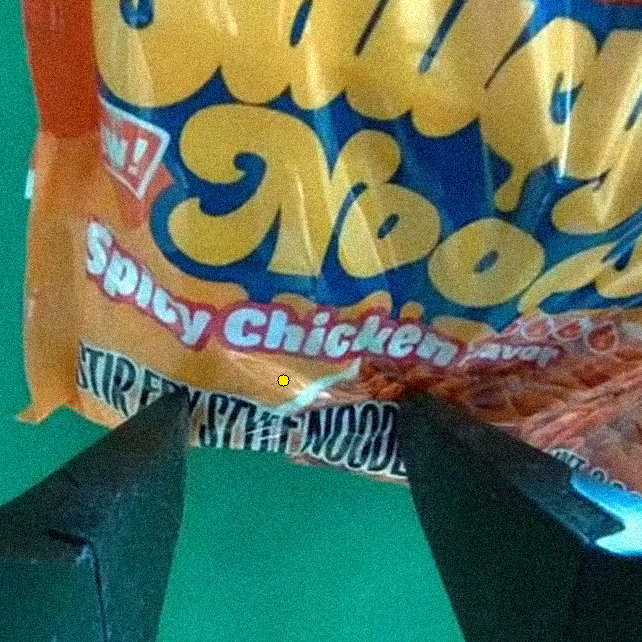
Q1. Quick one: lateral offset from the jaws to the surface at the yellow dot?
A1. 5 millimetres to the left

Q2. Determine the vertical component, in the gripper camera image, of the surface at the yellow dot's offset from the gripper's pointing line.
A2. 15 millimetres up

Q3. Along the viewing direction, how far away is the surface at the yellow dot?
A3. about 93 millimetres

